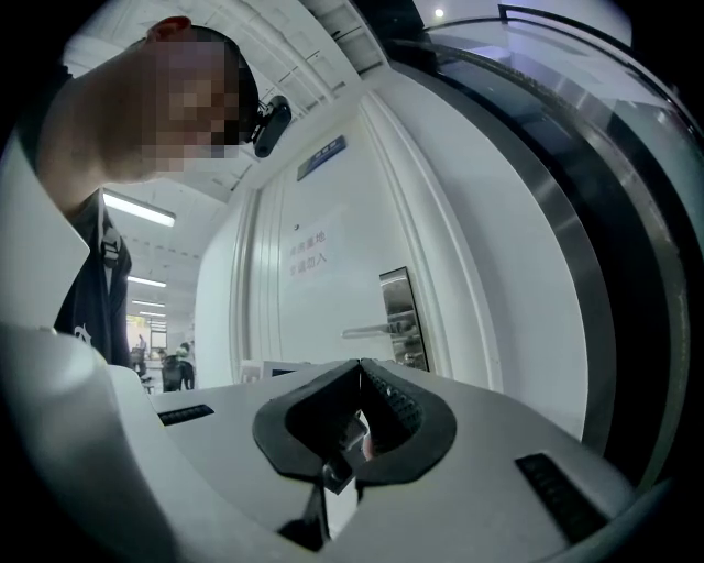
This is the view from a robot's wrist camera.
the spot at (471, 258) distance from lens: 0.245 m
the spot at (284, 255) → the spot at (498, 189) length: 0.695 m
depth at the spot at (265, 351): 0.581 m
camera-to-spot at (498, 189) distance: 0.253 m
